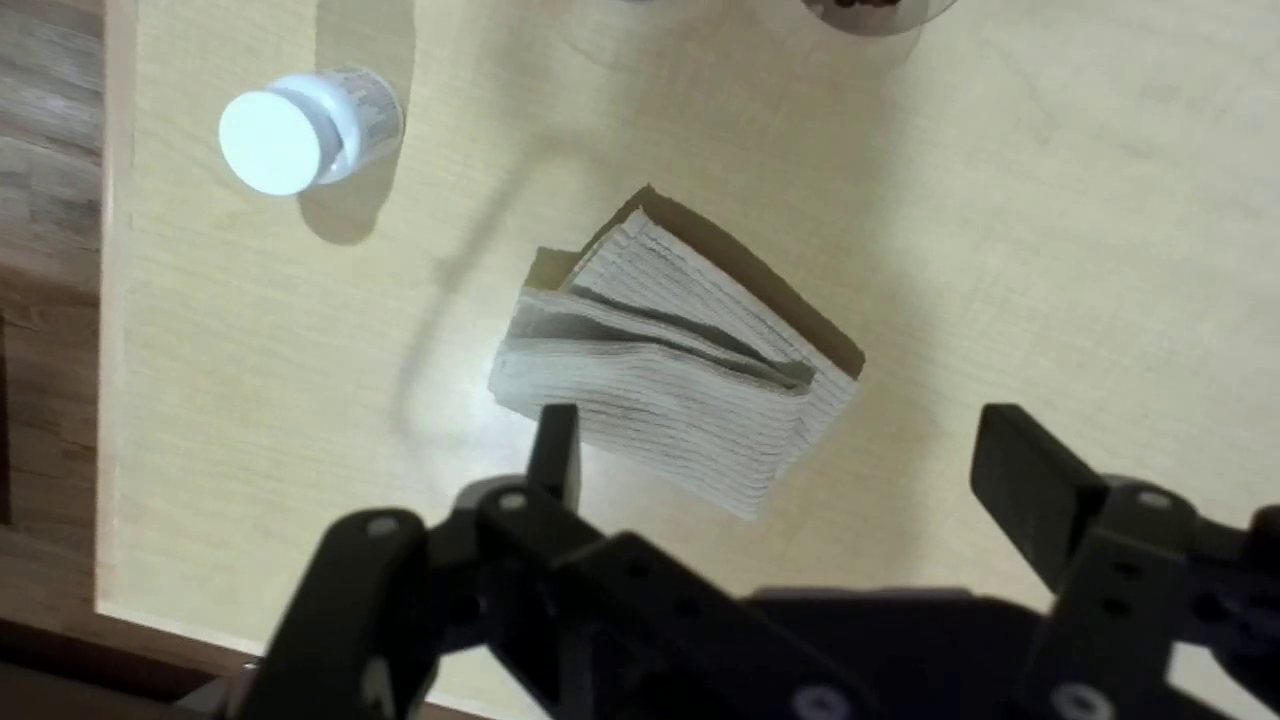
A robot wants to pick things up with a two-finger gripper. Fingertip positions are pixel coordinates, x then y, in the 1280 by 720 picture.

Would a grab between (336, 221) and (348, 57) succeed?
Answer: Yes

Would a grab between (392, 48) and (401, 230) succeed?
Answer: No

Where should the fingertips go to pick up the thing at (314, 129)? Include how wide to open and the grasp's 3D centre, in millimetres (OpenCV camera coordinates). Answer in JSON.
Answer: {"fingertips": [[271, 55], [339, 202]], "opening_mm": 68, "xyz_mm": [-155, -106, 338]}

